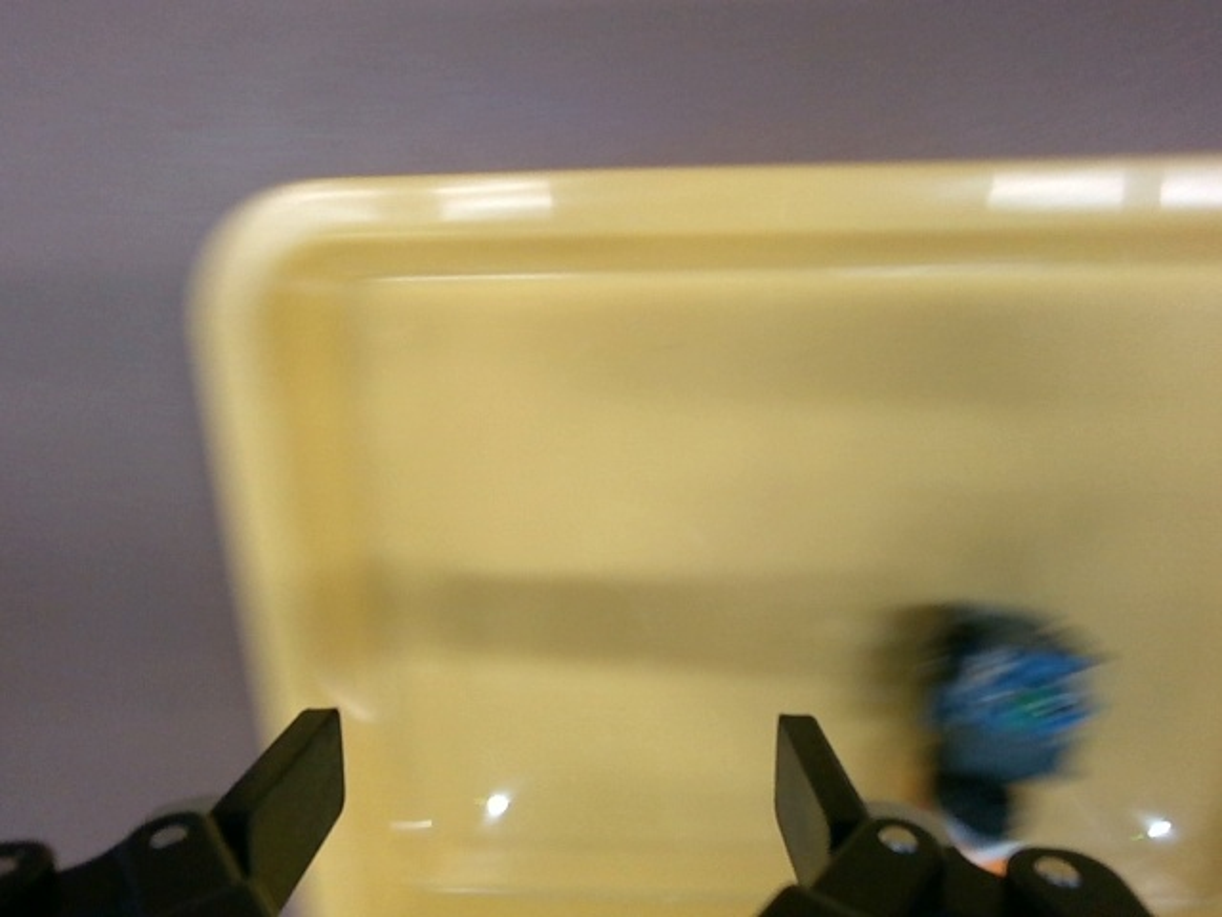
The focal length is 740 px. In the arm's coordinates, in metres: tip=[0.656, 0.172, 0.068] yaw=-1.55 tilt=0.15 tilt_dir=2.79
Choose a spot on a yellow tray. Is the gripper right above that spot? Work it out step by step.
Yellow tray: at (604, 463)
Where the gripper would land: (589, 604)
Gap right in the image ≈ 0.005 m
Gap up in the image ≈ 0.045 m
Image right, in the arm's axes = (cos(yaw), sin(yaw)) = (cos(-1.55), sin(-1.55)) = (0.021, -1.000)
Image up, in the arm's axes = (-sin(yaw), cos(yaw)) = (1.000, 0.021)
Move = gap right * image right + gap up * image up = 0.005 * (0.021, -1.000) + 0.045 * (1.000, 0.021) = (0.045, -0.004) m
New position = tip + move = (0.656, 0.172) + (0.045, -0.004) = (0.701, 0.168) m
Distance to move = sqrt(0.045^2 + (-0.004)^2) = 0.045 m
Lined up (within 0.02 m)? 0.045 >= 0.02, so no
